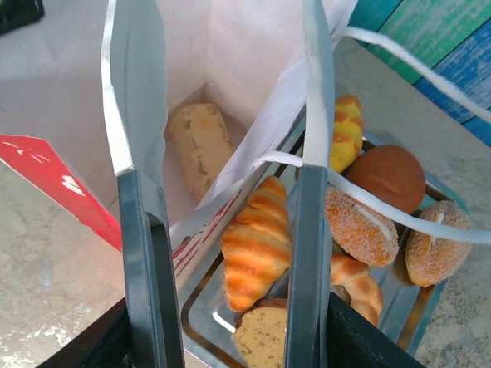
which is farther from the gripper fingertips, the croissant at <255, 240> or the tray at <207, 321>?

tray

I need the croissant at the round bun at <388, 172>. Do I move it left or right in the picture?

right

To get to the tray at <207, 321>, what vertical direction in the photo does the round bun need to move in?

down

Would 6 inches of travel straight ahead put the fingertips short of the round bun? Write 1 for yes and 0 for no.

1

